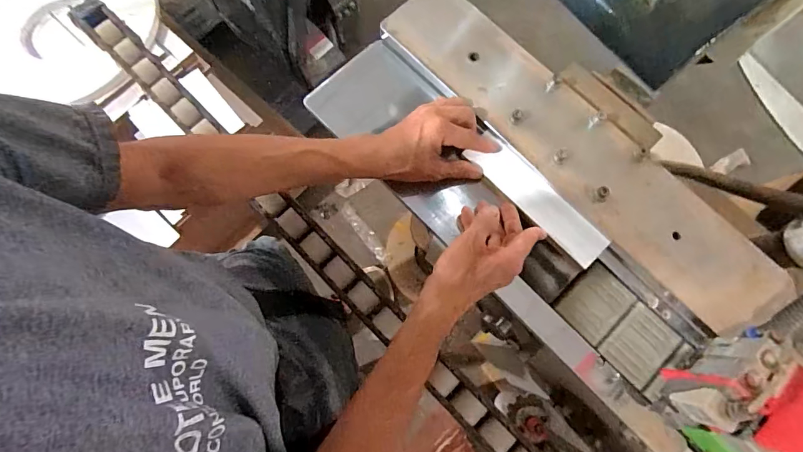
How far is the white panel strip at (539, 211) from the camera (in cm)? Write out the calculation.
Endpoints: (468, 151), (590, 265)
True size ≈ 19.3 cm
Size in the image = √((590 - 468)² + (265 - 151)²) = 167 px
Focal length ≈ 420 px
Distance from the camera = focal length × true size / size in the image = 420 × 19.3 / 167 = 48.5 cm
